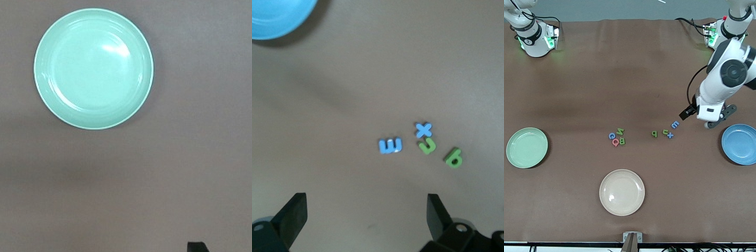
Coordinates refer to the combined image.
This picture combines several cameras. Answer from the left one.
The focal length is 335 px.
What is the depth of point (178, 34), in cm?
55.7
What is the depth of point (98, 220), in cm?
62.4
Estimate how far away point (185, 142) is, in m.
0.588
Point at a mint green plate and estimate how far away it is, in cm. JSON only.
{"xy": [92, 68], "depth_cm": 57.2}
